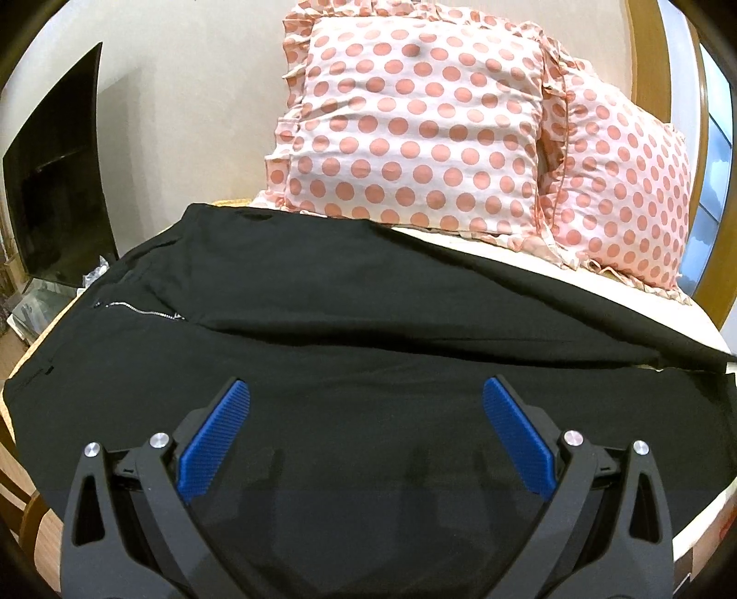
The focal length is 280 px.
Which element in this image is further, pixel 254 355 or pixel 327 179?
pixel 327 179

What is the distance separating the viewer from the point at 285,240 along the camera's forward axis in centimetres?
33.2

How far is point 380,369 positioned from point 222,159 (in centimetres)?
59.5

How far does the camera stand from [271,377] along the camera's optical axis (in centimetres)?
17.4

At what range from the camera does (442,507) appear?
0.112 meters

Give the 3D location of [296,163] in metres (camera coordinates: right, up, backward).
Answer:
(-0.110, 0.216, -0.395)

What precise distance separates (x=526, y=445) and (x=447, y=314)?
0.483ft

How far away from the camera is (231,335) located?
202 millimetres

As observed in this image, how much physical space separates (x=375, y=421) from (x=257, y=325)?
0.364ft

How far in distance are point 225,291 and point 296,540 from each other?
0.209 m

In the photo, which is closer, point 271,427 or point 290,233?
point 271,427

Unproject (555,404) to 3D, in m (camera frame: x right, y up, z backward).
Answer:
(0.136, -0.074, -0.163)

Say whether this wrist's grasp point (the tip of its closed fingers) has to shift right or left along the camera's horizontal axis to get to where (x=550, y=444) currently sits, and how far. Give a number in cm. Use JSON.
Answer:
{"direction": "right", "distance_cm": 5.4}

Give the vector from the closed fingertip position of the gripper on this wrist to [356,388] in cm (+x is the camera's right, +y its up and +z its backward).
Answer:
(-0.7, -2.0, -4.4)

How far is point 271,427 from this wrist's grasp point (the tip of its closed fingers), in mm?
67

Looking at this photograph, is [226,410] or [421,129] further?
[421,129]

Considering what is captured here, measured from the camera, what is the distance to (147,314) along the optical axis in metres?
0.208

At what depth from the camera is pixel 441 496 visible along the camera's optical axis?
0.386 ft

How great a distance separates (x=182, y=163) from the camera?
1.705ft

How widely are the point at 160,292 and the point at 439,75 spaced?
1.546 feet

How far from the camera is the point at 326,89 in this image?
350 mm

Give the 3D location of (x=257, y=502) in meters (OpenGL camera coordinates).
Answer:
(-0.054, -0.098, -0.106)

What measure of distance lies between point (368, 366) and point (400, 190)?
289mm

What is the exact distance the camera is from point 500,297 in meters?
0.249

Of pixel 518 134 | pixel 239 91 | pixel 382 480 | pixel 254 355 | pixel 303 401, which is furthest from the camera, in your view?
pixel 239 91

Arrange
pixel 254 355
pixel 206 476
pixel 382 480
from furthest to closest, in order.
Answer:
1. pixel 254 355
2. pixel 382 480
3. pixel 206 476

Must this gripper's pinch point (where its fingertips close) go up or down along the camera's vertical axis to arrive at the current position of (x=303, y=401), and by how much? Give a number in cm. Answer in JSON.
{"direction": "down", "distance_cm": 2.5}
